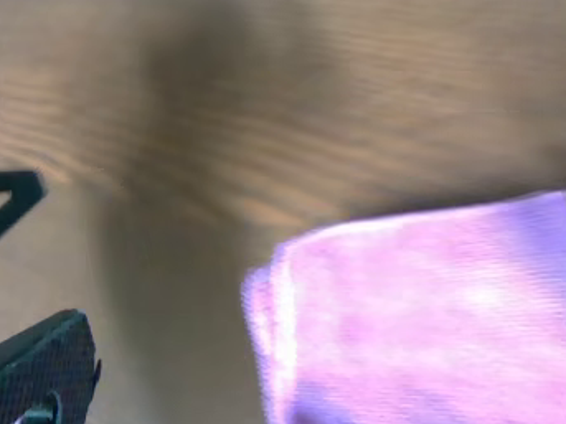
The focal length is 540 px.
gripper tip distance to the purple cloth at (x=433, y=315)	138mm.
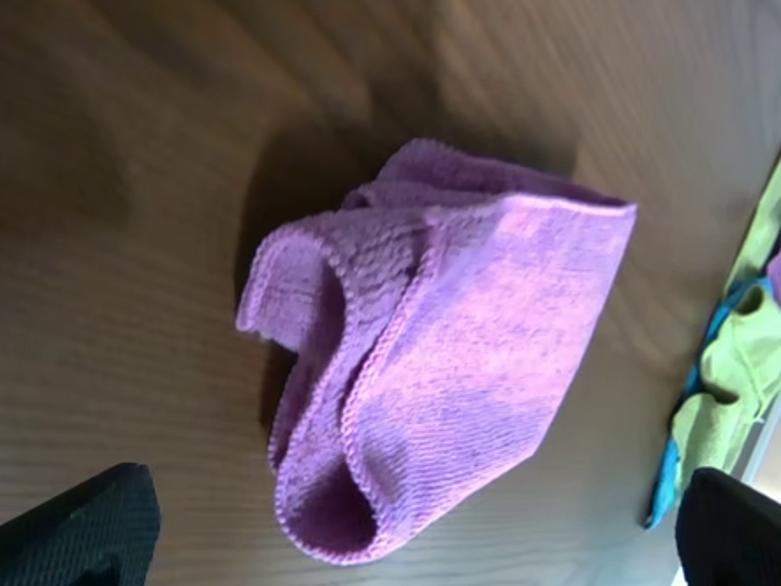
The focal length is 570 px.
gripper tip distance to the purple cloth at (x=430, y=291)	62mm.
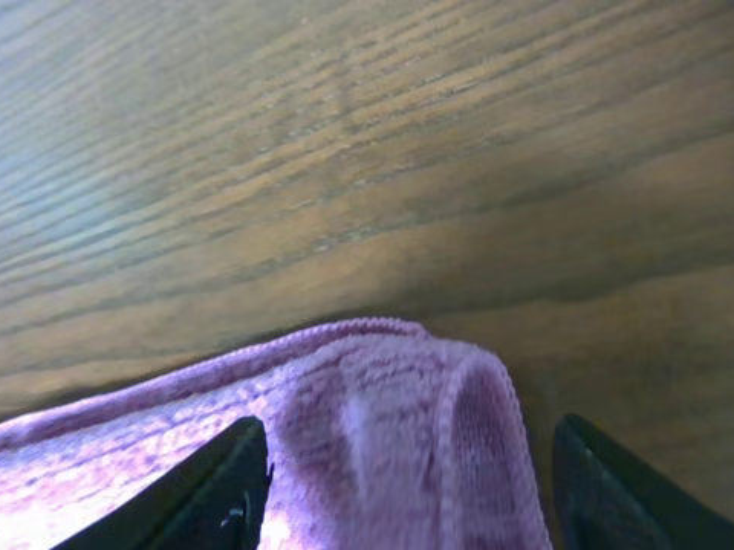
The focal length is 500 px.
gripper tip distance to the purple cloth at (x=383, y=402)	11mm.
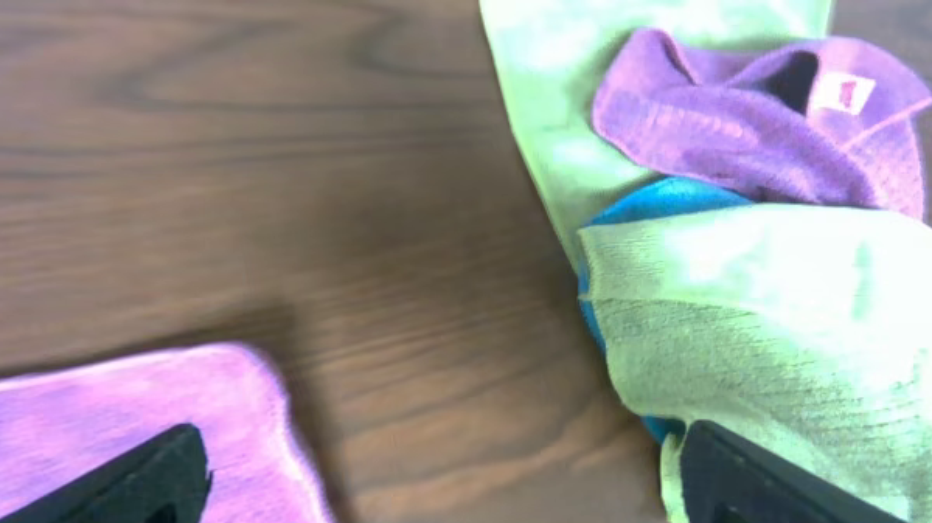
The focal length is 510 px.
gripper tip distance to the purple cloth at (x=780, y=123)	322mm.
